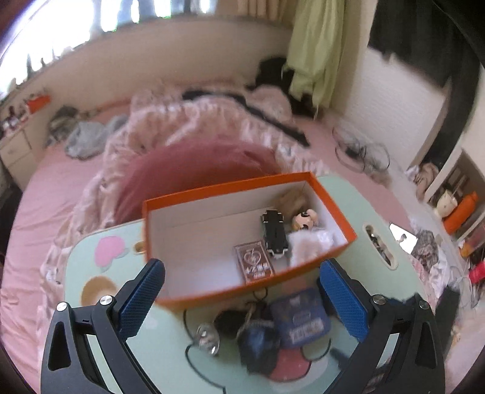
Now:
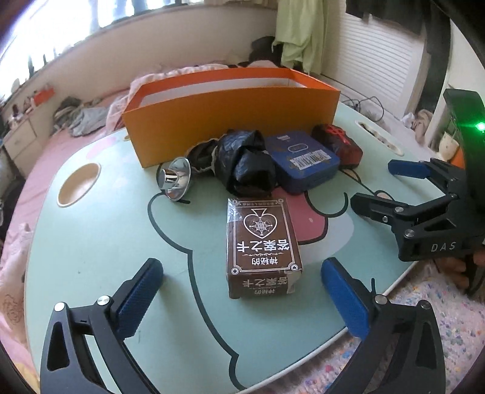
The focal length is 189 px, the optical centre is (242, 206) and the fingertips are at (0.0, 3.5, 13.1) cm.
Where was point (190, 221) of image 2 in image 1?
[220, 367]
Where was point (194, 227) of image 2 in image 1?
[224, 371]
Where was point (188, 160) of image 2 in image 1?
[217, 329]
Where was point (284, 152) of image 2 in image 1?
[288, 323]
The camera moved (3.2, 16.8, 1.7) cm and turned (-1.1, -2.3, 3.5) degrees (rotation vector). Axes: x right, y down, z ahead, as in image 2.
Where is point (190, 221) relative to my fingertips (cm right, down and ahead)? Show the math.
Match in image 1: (220, 367)
Lens distortion: too large to triangulate
Estimated depth ≈ 13.8 cm
Right of the camera = (x − centre x) × depth ÷ focal length = (190 − 242) × 13.8 ÷ 189 = -3.8 cm
Down from the camera = (y − centre y) × depth ÷ focal length = (221 − 206) × 13.8 ÷ 189 = 1.1 cm
Offset = (right, down, depth) − fingertips = (-3.8, 1.1, 13.8) − (0.0, 3.5, 13.1) = (-3.8, -2.4, 0.7) cm
Would the fingertips close on that exact spot? no
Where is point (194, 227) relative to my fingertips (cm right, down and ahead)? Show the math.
Match in image 1: (224, 371)
Lens distortion: too large to triangulate
Estimated depth ≈ 13.5 cm
Right of the camera = (x − centre x) × depth ÷ focal length = (194 − 242) × 13.5 ÷ 189 = -3.4 cm
Down from the camera = (y − centre y) × depth ÷ focal length = (227 − 206) × 13.5 ÷ 189 = 1.5 cm
Offset = (right, down, depth) − fingertips = (-3.4, 1.5, 13.5) − (0.0, 3.5, 13.1) = (-3.4, -2.0, 0.4) cm
Would the fingertips close on that exact spot? maybe
